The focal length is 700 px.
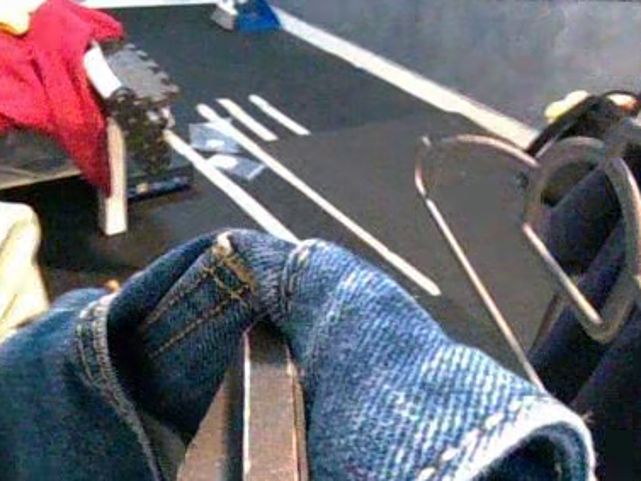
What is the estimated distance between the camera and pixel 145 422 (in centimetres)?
11.9

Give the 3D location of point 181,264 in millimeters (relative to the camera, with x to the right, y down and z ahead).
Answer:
(-24, 4, 116)

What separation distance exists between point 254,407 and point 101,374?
0.155 ft

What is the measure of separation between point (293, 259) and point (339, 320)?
0.058ft

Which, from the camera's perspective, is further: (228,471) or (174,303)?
(174,303)

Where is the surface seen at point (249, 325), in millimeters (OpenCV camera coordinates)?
(-11, 13, 109)

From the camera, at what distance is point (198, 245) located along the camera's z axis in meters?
0.115

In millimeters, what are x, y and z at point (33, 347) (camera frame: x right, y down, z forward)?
(-55, 21, 128)

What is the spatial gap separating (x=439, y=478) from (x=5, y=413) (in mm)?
97

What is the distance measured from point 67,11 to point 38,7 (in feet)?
0.191

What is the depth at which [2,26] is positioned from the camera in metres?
1.206

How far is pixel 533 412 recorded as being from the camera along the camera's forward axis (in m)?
0.071

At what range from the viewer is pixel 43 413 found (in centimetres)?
12.5

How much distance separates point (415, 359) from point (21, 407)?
86 millimetres

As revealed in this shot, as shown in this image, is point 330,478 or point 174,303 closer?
point 330,478

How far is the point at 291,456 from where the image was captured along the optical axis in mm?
74

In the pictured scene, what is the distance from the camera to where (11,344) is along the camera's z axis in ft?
0.440

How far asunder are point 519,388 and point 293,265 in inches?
1.60

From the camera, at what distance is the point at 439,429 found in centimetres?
6.9

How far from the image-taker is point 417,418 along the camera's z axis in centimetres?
7.1

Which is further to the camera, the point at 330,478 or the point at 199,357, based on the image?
the point at 199,357
